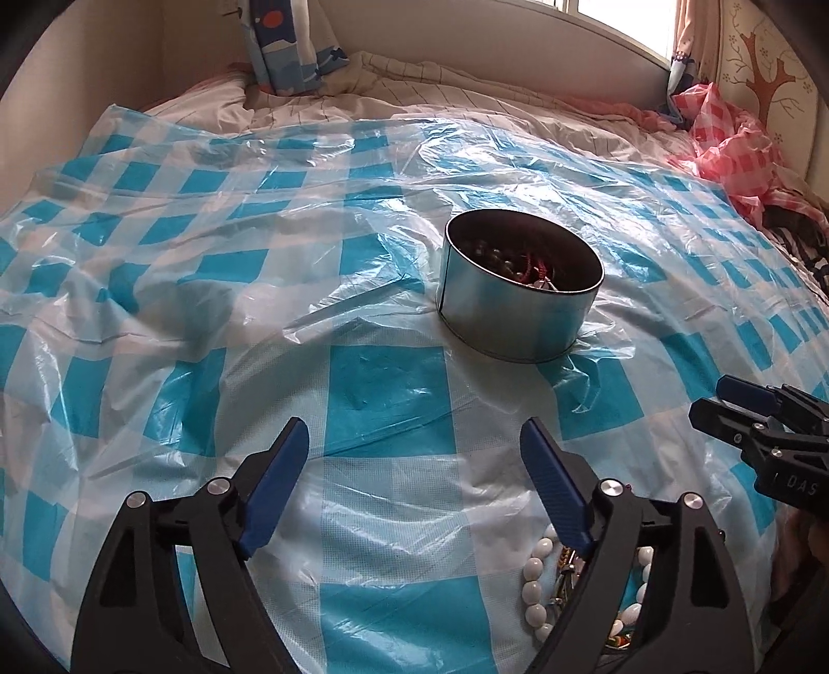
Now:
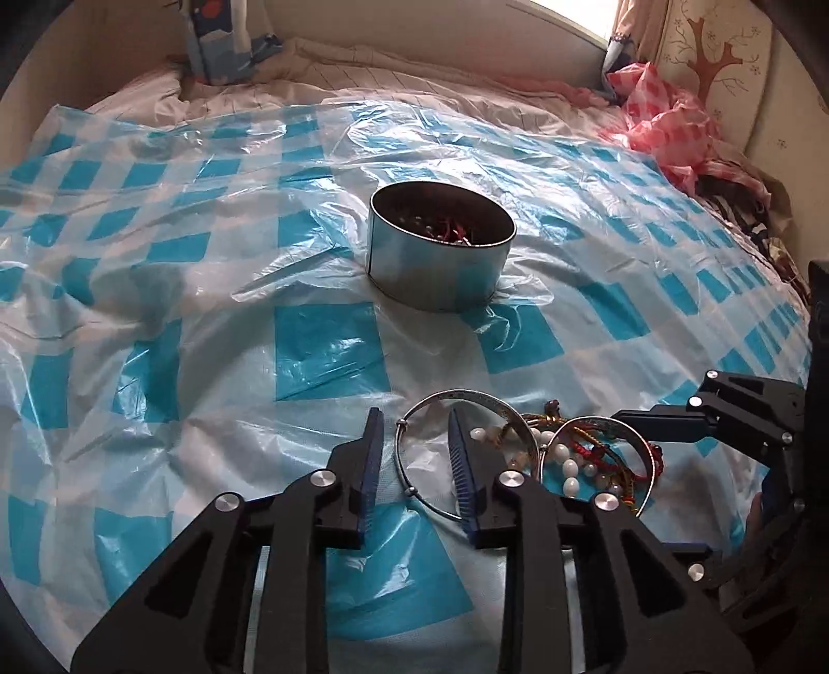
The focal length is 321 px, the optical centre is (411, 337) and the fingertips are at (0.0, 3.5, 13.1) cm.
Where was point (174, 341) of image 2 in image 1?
[216, 371]
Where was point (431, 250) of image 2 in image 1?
[512, 292]
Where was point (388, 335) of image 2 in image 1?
[458, 387]
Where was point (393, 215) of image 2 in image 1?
[469, 248]
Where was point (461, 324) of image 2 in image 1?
[539, 378]
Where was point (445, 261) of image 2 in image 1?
[528, 305]
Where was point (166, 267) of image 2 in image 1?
[215, 286]
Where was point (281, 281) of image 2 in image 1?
[340, 316]
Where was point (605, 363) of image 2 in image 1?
[682, 428]
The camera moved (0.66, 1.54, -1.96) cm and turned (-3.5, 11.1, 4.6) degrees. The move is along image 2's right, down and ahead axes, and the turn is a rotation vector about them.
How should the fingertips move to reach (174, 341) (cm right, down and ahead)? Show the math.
Same point in image 1: (216, 371)
Lens distortion: too large to triangulate
Estimated depth ≈ 13.5 cm
Right of the camera ≈ -12.5 cm
Down from the camera ≈ 0.2 cm
From the fingertips = (right, down, depth) - fingertips = (-12.5, 0.2, 13.5) - (0.0, 3.5, 13.1) = (-12.5, -3.3, 0.4) cm
Between the fingers? no
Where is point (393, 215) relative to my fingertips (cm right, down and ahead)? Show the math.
Same point in image 1: (469, 248)
Lens distortion: too large to triangulate
Estimated depth ≈ 21.7 cm
Right of the camera ≈ -1.3 cm
Down from the camera ≈ -8.7 cm
From the fingertips = (right, down, depth) - fingertips = (-1.3, -8.7, 21.7) - (0.0, 3.5, 13.1) = (-1.3, -12.2, 8.6) cm
Between the fingers? no
